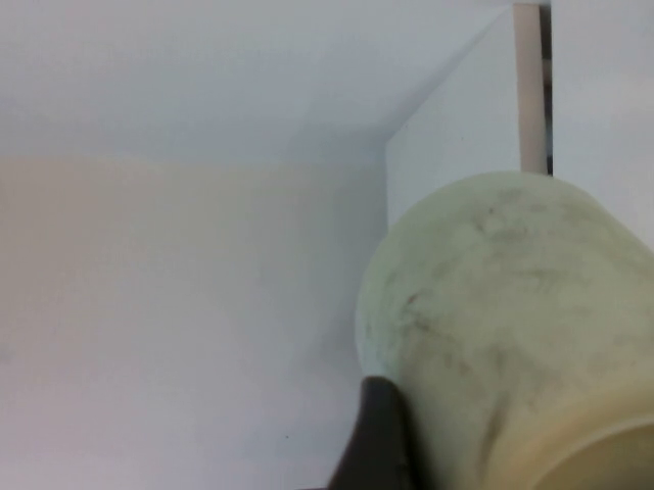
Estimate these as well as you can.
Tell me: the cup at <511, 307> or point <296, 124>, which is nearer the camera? The cup at <511, 307>
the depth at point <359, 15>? 79.0 centimetres
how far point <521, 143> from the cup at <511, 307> 72.4 centimetres
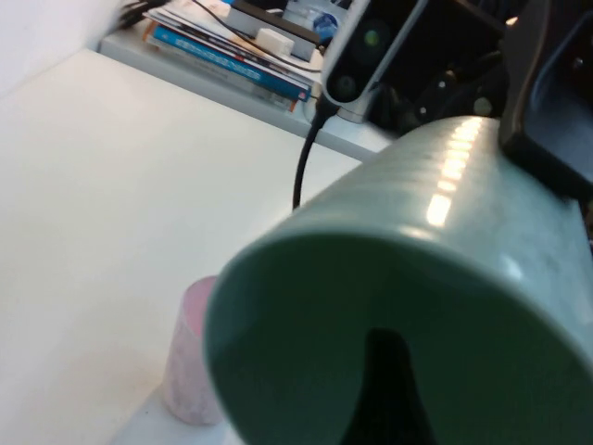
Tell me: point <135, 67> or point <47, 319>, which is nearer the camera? Point <47, 319>
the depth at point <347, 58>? 25.4 centimetres
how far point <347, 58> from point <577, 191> 14.0 centimetres
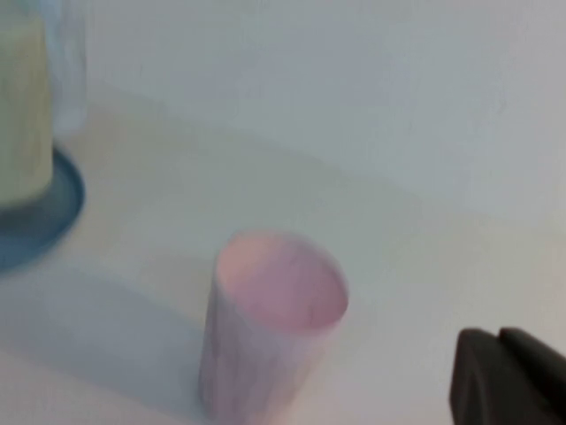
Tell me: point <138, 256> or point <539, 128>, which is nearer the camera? Point <138, 256>
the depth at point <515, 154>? 61.4 centimetres
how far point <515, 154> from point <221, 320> 46.6 centimetres
